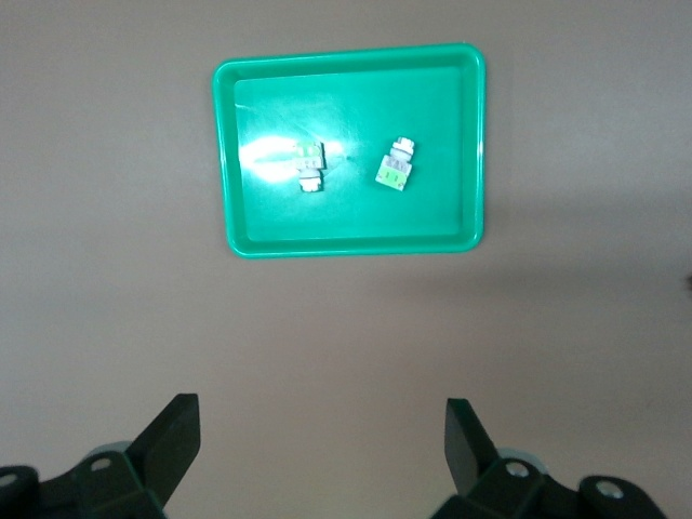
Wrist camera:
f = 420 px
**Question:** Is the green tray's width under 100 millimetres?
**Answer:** no

